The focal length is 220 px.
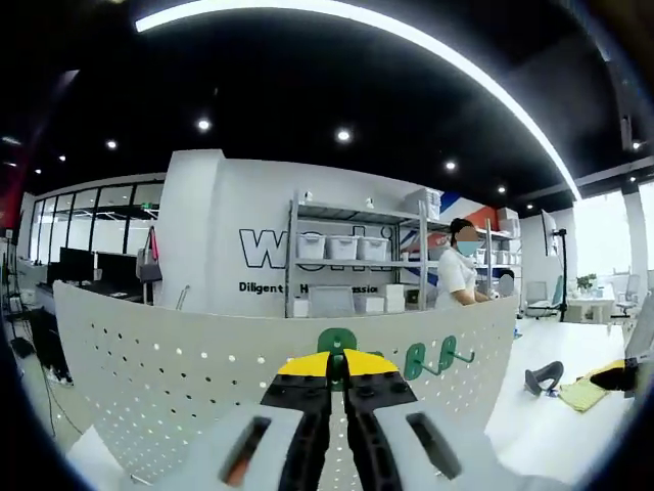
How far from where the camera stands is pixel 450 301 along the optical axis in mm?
1329

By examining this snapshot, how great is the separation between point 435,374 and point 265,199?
264.6 cm

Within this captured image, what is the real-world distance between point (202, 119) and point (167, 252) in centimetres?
149.9

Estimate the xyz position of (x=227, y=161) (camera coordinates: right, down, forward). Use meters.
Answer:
(-1.389, -1.183, 2.445)

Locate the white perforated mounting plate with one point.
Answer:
(153, 373)

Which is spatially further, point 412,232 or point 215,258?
point 412,232

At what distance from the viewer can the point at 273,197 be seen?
2575 millimetres

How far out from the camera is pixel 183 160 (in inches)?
80.07

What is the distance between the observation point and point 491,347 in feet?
0.78

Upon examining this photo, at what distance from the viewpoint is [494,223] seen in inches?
148.15

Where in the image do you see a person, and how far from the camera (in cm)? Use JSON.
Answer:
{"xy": [460, 271], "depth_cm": 133.8}

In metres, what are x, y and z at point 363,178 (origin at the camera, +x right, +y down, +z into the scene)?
(0.445, -1.035, 2.969)

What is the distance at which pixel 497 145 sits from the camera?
2.23m

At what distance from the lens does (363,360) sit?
3.56 inches

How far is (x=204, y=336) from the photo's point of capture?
0.489ft

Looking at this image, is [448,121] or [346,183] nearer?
[448,121]

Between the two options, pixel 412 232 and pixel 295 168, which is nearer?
pixel 295 168

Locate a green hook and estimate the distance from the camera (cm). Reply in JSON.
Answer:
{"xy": [336, 343], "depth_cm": 12.5}

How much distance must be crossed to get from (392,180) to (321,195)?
3.906ft

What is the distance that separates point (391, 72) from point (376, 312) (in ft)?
8.29
